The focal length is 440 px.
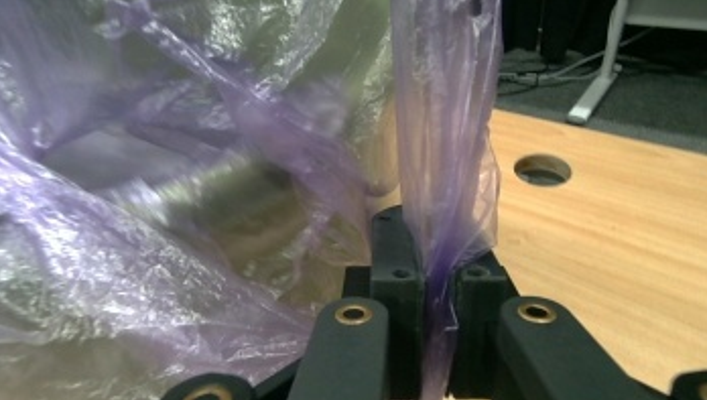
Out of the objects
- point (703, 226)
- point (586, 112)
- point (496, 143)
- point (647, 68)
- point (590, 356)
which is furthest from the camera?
point (647, 68)

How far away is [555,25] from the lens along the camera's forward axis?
1.87 m

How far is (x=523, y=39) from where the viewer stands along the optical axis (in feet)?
6.70

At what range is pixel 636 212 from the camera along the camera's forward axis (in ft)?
1.09

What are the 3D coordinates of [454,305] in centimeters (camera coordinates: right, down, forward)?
(1.9, 2.0, 8.2)

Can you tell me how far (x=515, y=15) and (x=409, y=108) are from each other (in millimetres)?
2209

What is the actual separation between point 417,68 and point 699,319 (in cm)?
28.3

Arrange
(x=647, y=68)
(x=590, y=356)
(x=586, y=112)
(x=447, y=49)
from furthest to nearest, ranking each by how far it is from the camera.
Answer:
1. (x=647, y=68)
2. (x=586, y=112)
3. (x=447, y=49)
4. (x=590, y=356)

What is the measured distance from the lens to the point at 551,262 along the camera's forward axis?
0.31 metres

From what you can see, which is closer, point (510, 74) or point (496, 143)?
point (496, 143)

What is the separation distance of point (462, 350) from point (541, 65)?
84.38 inches

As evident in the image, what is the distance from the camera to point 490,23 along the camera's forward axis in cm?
8.1

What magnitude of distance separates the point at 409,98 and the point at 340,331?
4.7 cm

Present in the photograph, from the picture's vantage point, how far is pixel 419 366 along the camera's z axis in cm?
7.8

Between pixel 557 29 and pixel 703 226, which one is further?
pixel 557 29

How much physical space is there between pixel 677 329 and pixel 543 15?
1982 millimetres

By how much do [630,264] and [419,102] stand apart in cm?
28.5

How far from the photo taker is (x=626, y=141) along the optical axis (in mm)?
405

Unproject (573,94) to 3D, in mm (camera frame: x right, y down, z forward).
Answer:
(895, -429, 1738)

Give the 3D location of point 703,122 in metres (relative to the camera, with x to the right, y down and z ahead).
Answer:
(1.232, -0.272, 1.469)

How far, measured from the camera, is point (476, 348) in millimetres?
80

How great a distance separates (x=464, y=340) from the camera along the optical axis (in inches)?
3.15

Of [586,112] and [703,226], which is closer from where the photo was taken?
[703,226]
